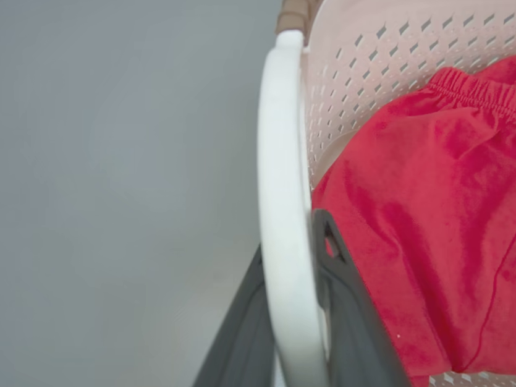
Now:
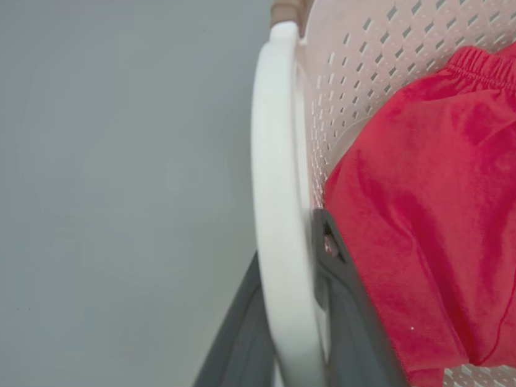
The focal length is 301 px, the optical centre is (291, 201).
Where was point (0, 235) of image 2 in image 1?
out of view
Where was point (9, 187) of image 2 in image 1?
out of view
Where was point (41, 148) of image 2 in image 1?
[14, 19]
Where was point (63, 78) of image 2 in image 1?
out of view
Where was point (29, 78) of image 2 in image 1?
out of view
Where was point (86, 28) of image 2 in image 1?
out of view
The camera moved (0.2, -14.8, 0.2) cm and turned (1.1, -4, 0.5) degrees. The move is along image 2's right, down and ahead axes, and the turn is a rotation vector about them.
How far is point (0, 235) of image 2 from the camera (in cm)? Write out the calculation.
Match in image 1: out of view, so can't triangulate
Depth by eye ≈ 36.6 cm
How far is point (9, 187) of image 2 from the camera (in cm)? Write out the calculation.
Match in image 1: out of view, so can't triangulate
Depth by eye ≈ 37.2 cm
